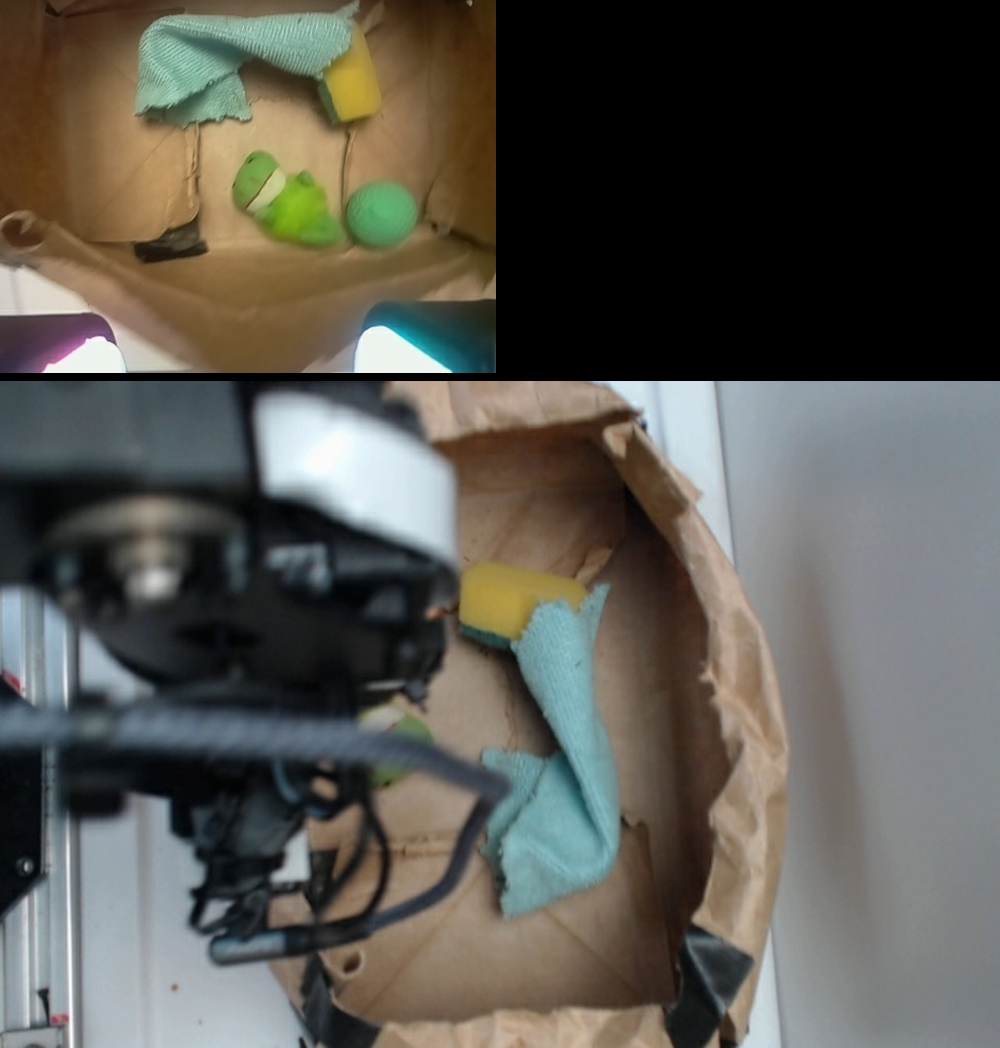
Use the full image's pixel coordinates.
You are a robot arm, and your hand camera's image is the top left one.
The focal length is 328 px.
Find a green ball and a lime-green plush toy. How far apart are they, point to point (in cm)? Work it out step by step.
Green ball: at (382, 215), depth ≈ 20.3 cm
Lime-green plush toy: at (289, 199), depth ≈ 21.1 cm
Offset in the image plane ≈ 5.9 cm
Depth offset = 21.1 - 20.3 = 0.8 cm
Total distance = √(offset in the image plane² + depth offset²) = √(5.9² + 0.8²) = 6.0 cm
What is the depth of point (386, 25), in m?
0.213
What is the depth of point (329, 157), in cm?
24.0
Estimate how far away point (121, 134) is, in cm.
24.5
